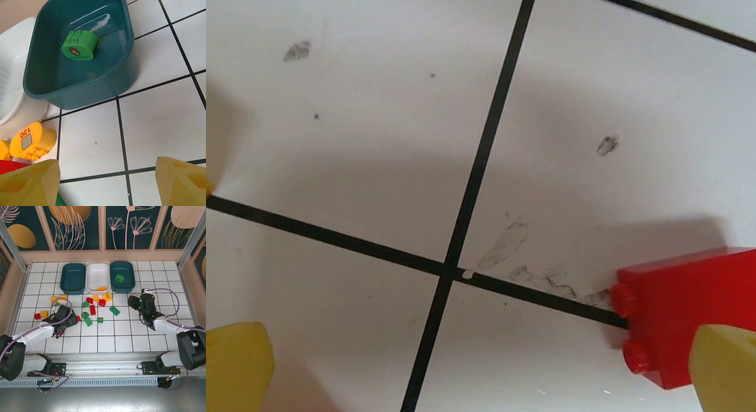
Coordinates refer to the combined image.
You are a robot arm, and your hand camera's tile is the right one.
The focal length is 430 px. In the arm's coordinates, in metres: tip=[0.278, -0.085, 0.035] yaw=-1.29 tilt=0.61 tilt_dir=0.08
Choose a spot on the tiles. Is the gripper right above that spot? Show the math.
Tiles: at (482, 350)
Going straight down, the gripper lands at: (465, 321)
Offset right in the image ≈ 0.005 m
Offset up in the image ≈ -0.008 m
Image right, in the arm's axes = (cos(yaw), sin(yaw)) = (cos(-1.29), sin(-1.29)) = (0.277, -0.961)
Image up, in the arm's axes = (-sin(yaw), cos(yaw)) = (0.961, 0.277)
Move = offset right * image right + offset up * image up = 0.005 * (0.277, -0.961) + (-0.008) * (0.961, 0.277) = (-0.006, -0.007) m
New position = tip + move = (0.278, -0.085) + (-0.006, -0.007) = (0.272, -0.092) m
Length of the move = sqrt((-0.006)^2 + (-0.007)^2) = 0.009 m
Lined up (within 0.02 m)? 0.009 < 0.02, so yes
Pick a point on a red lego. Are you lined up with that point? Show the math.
Red lego: at (698, 301)
Going straight down, the gripper lands at: (465, 321)
Offset right in the image ≈ 0.062 m
Offset up in the image ≈ 0.007 m
Image right, in the arm's axes = (cos(yaw), sin(yaw)) = (cos(-1.29), sin(-1.29)) = (0.277, -0.961)
Image up, in the arm's axes = (-sin(yaw), cos(yaw)) = (0.961, 0.277)
Move = offset right * image right + offset up * image up = 0.062 * (0.277, -0.961) + 0.007 * (0.961, 0.277) = (0.024, -0.058) m
New position = tip + move = (0.278, -0.085) + (0.024, -0.058) = (0.302, -0.143) m
Length of the move = sqrt(0.024^2 + (-0.058)^2) = 0.063 m
Lined up (within 0.02 m)? 0.063 >= 0.02, so no
